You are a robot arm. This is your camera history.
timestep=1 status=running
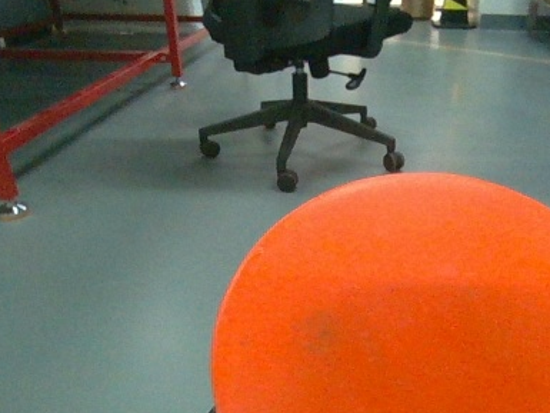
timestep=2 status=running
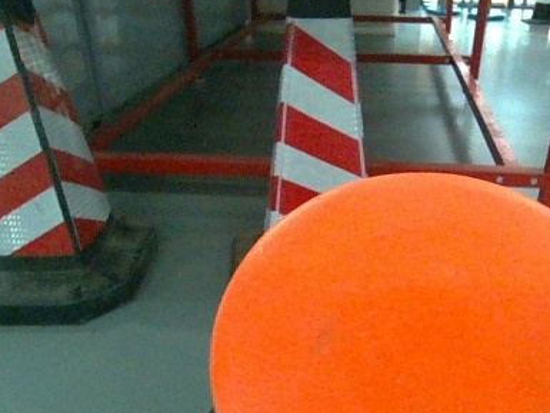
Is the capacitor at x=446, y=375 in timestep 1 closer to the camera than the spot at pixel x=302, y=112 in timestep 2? Yes
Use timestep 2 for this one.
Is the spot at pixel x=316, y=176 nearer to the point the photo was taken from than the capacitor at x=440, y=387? No
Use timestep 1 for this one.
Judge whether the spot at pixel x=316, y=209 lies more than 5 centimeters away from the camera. Yes
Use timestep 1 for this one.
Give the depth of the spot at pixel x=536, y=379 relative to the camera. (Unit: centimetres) 6 centimeters
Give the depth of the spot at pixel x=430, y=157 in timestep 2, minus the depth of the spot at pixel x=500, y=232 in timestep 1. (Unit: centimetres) 176 centimeters
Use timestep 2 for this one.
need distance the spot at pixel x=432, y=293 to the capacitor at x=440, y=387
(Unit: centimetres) 1 centimeter
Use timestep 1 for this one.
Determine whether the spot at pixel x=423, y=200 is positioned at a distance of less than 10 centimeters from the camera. Yes
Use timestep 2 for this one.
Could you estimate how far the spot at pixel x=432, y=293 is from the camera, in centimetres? 6 centimeters
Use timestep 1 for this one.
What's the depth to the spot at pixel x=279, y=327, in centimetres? 6 centimeters
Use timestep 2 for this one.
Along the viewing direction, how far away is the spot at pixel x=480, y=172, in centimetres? 132 centimeters
